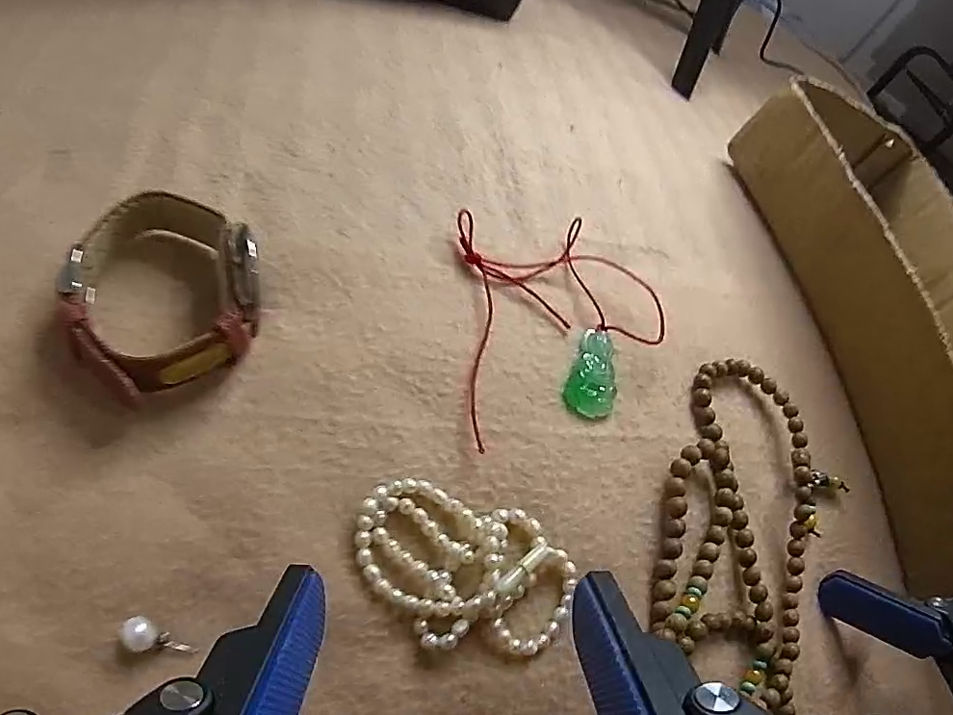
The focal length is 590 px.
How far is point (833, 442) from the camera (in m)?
0.213
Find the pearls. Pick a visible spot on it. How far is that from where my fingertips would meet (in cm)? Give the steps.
Where the fingertips would meet: pixel (441, 585), depth ≈ 13.1 cm
Pearls: pixel (456, 571), depth ≈ 15.1 cm
Forward = object depth − fingertip depth = 15.1 − 13.1 = 2.0 cm
Right of the fingertips ≈ 0.4 cm
Down from the fingertips ≈ 0.1 cm
Total distance = √(forward² + right² + down²) = √(2.0² + 0.4² + 0.1²) = 2.0 cm
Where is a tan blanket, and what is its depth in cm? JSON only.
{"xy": [346, 142], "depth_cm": 19.7}
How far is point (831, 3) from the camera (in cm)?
124.7
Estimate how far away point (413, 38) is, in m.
0.237
